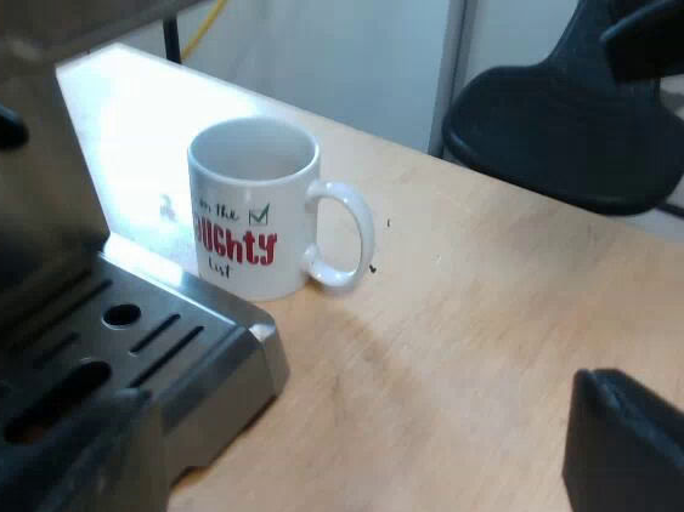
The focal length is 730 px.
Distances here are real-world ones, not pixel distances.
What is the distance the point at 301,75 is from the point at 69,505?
1476mm

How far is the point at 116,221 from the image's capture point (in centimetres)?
53.5

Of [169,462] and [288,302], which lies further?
[288,302]

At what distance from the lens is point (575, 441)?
11.6 centimetres

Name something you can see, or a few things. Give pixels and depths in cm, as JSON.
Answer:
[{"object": "mug", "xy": [255, 209], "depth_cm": 42.8}, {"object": "machine", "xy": [6, 180], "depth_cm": 35.8}, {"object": "black chair", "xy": [565, 131], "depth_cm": 105.9}, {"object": "drip tray", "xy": [128, 337], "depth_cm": 36.6}, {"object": "pale wall", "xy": [346, 34], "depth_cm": 139.7}, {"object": "counter", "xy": [468, 362], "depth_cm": 45.0}]

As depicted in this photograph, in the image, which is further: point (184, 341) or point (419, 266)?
point (419, 266)

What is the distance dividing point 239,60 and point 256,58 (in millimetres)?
47

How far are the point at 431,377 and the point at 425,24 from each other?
38.87 inches

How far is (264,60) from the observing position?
1.537m

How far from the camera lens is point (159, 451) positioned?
116 millimetres

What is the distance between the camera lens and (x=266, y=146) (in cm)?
48.7

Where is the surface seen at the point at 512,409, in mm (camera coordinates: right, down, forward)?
(98, 88, 422)

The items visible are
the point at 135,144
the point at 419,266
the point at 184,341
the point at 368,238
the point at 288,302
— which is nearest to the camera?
the point at 184,341

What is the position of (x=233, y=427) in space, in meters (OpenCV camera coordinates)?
(-0.055, 0.087, 0.373)

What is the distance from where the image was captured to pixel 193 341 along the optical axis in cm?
36.6

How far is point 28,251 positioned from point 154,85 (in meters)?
0.362

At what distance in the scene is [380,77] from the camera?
4.600 feet

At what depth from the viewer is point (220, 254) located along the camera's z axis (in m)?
0.459
